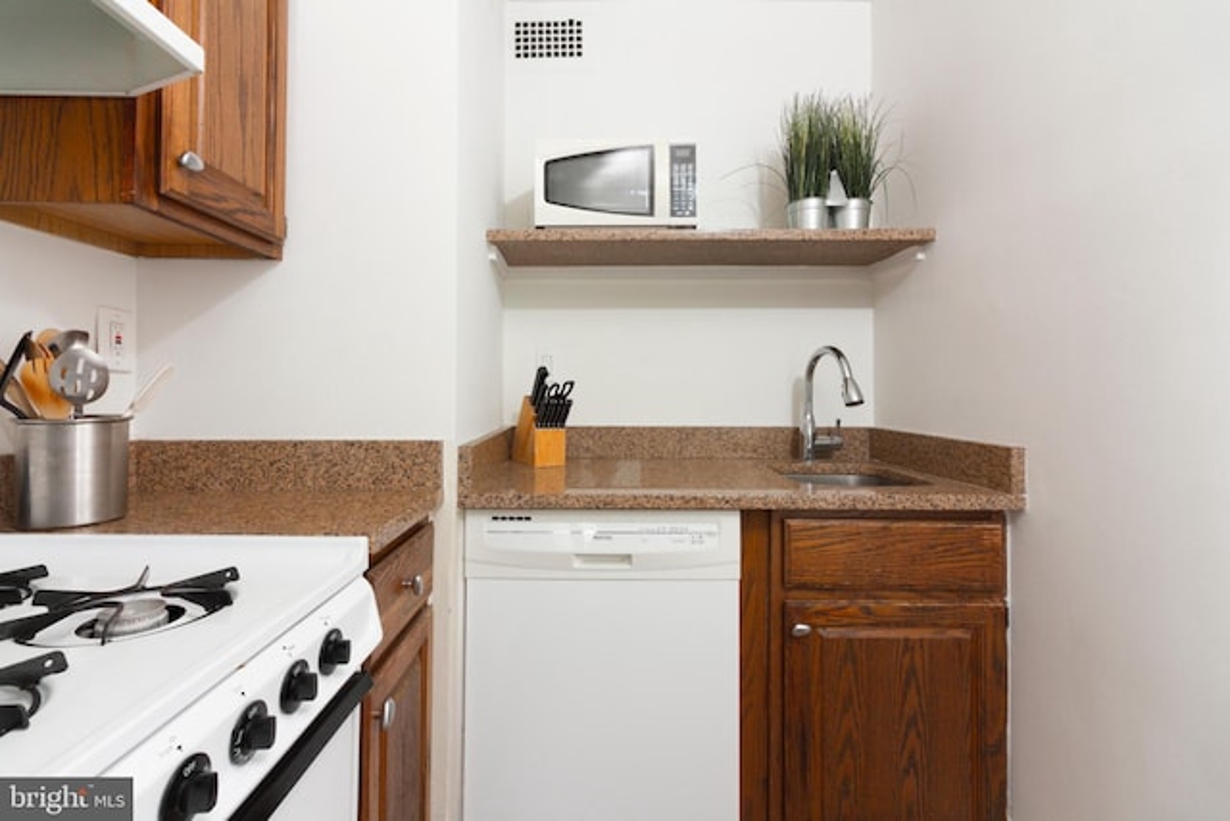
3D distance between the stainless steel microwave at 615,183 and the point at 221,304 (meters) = 1.0
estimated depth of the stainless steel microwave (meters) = 1.9
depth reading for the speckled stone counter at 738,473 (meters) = 2.0
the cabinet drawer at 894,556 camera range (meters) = 1.6
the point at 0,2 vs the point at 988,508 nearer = point at 0,2
